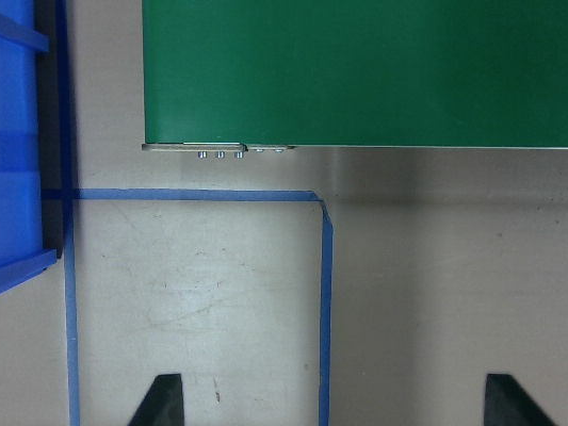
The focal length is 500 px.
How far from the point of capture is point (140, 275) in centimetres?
47.0

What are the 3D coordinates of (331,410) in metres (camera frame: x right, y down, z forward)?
(0.047, 0.194, 0.489)

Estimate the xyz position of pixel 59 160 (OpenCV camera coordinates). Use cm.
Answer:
(-20.1, -4.7, 45.3)

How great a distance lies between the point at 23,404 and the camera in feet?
1.64

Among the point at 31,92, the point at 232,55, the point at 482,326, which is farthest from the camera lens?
the point at 482,326

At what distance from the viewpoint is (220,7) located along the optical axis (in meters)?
0.36

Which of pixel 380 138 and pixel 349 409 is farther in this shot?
pixel 349 409

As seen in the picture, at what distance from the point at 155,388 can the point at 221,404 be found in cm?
38.1

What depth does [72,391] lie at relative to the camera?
49.4cm

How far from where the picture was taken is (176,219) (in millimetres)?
459

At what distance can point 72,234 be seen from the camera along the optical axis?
1.528 ft

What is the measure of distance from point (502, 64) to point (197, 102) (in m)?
0.23

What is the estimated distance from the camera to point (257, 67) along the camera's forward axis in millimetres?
371

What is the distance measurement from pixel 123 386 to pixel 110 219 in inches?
6.47

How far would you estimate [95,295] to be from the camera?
476 mm

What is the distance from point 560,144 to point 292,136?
0.20 meters

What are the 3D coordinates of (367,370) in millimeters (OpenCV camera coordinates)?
(80, 152, 480)

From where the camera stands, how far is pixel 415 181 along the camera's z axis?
0.44 meters

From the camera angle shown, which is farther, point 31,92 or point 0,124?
point 31,92

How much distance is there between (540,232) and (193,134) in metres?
0.32

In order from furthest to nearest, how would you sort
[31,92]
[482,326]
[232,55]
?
[482,326] → [31,92] → [232,55]

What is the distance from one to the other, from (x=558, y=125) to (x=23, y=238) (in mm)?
441

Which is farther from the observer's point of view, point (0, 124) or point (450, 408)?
point (450, 408)
